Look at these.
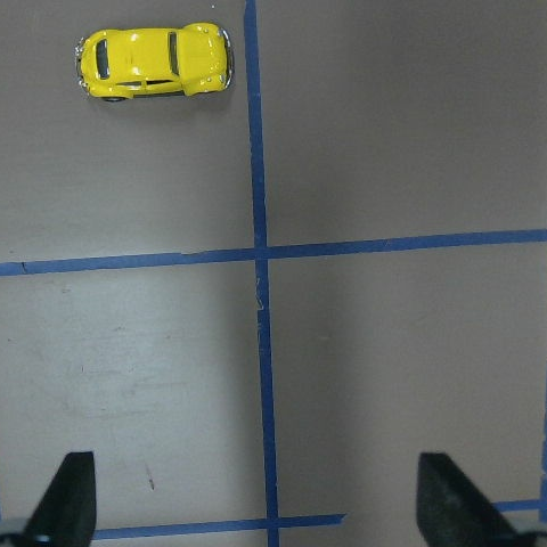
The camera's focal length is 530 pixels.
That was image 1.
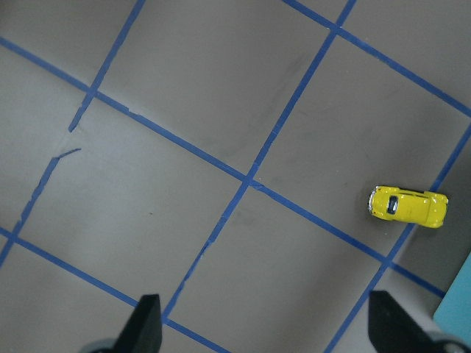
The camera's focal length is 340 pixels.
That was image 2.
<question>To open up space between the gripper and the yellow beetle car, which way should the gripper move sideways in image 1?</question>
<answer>right</answer>
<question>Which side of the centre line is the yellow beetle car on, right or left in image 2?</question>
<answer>right</answer>
